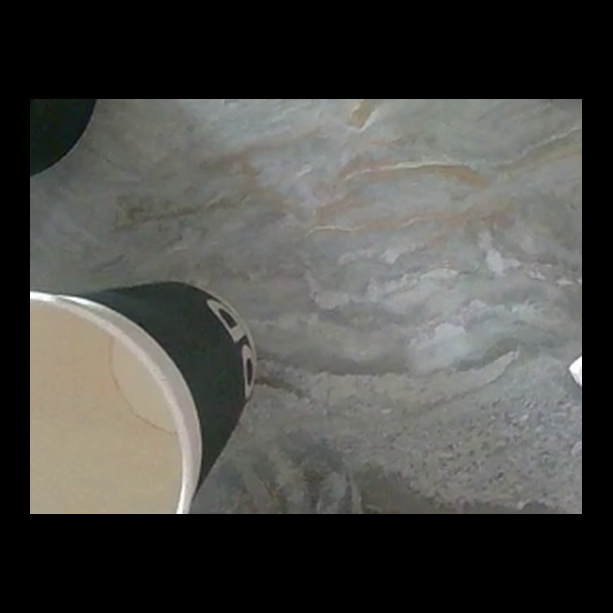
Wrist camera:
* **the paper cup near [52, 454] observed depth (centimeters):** 24
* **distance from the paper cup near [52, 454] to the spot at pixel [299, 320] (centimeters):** 10
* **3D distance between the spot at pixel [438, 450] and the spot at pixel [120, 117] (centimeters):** 18
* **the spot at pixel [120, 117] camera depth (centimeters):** 29
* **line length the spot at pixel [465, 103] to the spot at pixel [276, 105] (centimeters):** 7
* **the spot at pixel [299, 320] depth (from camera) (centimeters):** 29
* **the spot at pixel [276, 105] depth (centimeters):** 28
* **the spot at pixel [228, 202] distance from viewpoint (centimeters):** 29
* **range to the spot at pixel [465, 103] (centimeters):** 26
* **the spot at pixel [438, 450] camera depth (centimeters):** 29
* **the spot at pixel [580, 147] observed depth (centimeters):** 26
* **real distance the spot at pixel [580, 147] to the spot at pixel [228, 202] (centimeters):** 13
